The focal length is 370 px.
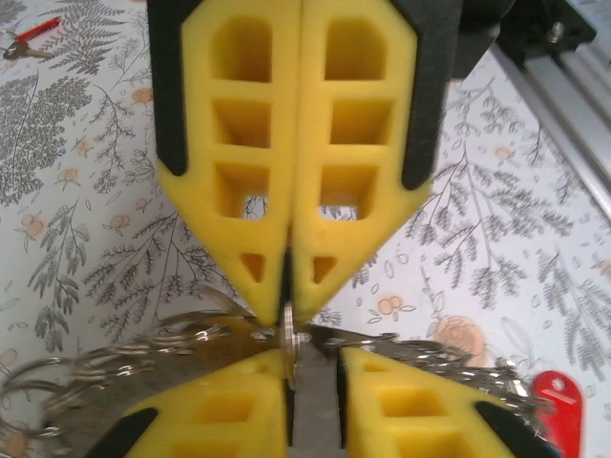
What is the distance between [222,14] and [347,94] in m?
0.025

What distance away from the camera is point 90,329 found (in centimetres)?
21.8

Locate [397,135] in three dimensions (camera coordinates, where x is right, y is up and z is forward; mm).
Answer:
(16, 17, 66)

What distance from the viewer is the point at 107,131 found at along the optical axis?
303 mm

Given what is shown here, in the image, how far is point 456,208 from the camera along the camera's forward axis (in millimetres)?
238

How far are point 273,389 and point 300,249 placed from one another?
2.7 centimetres

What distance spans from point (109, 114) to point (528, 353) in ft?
1.143

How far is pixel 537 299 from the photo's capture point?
205mm

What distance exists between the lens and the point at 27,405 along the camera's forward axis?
0.654 feet

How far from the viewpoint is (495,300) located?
0.207 m

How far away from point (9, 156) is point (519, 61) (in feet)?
1.389

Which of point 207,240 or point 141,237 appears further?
point 141,237

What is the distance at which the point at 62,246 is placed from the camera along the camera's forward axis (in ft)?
0.818

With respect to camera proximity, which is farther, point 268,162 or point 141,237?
point 141,237

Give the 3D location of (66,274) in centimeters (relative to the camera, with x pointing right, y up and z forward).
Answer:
(-15.7, -2.9, 23.8)

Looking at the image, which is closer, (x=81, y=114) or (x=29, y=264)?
(x=29, y=264)

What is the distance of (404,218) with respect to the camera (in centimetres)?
7.0

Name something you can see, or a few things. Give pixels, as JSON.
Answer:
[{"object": "thin metal keyring", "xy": [286, 336]}]
